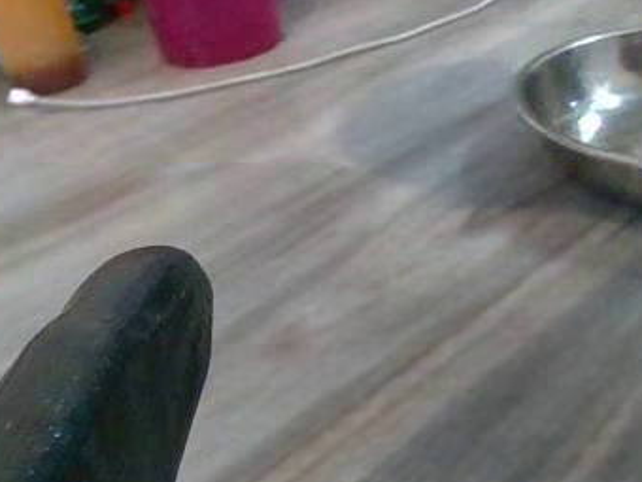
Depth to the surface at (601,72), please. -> The surface at (601,72) sits 34.2 cm from the camera.
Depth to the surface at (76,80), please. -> The surface at (76,80) sits 51.5 cm from the camera.
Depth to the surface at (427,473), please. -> The surface at (427,473) sits 19.4 cm from the camera.
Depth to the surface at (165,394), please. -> The surface at (165,394) sits 8.6 cm from the camera.
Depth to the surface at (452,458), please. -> The surface at (452,458) sits 19.7 cm from the camera.
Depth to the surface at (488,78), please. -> The surface at (488,78) sits 41.5 cm from the camera.
